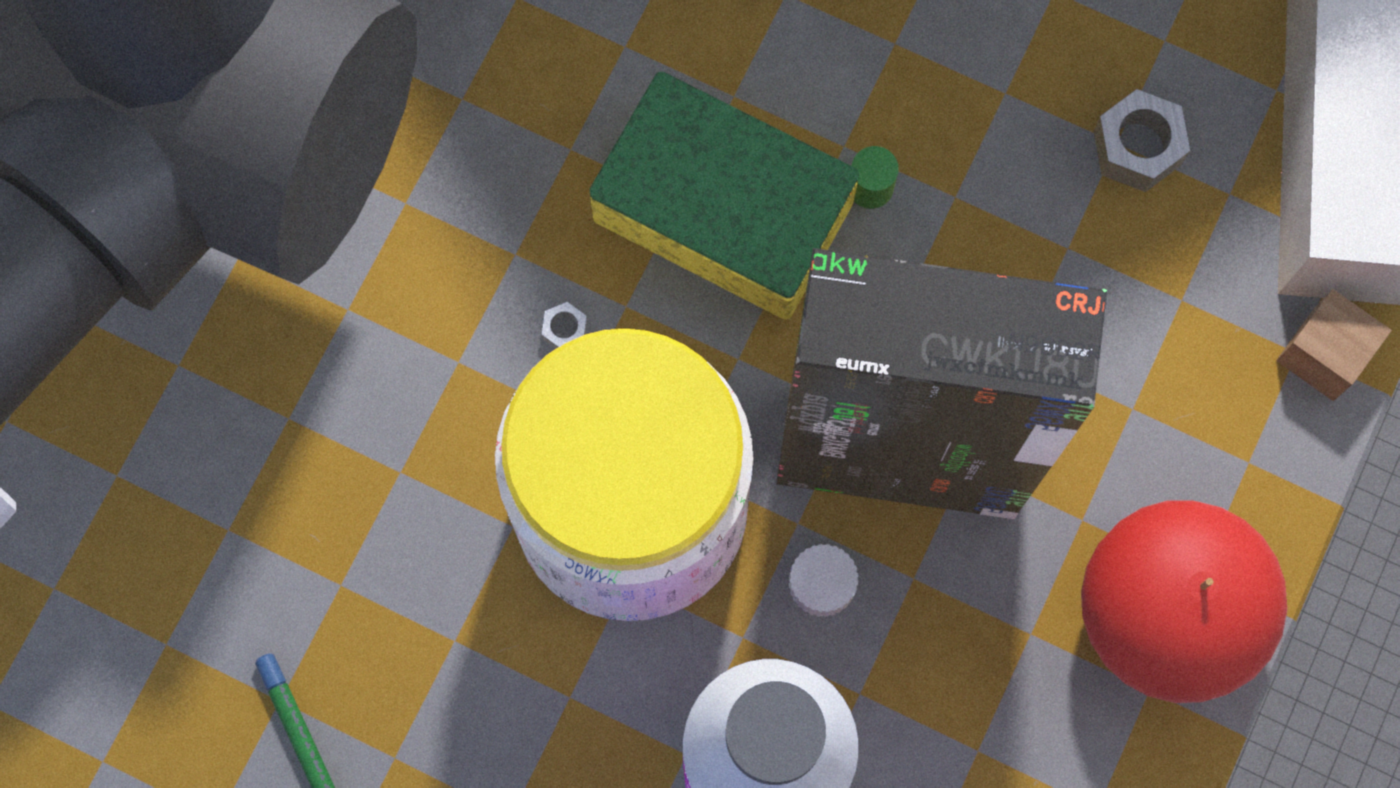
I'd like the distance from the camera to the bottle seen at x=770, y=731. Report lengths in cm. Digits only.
68.6
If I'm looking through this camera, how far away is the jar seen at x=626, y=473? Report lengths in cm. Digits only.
76.5
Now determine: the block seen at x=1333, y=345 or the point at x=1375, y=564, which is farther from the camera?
point at x=1375, y=564
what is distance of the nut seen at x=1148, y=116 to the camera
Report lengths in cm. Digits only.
90.3
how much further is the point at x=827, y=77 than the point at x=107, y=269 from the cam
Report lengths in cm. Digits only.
16.3
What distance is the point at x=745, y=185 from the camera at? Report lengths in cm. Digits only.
86.9
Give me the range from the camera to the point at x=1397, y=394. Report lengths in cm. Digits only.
151.9
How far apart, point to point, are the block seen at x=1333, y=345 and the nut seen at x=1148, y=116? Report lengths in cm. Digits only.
11.7
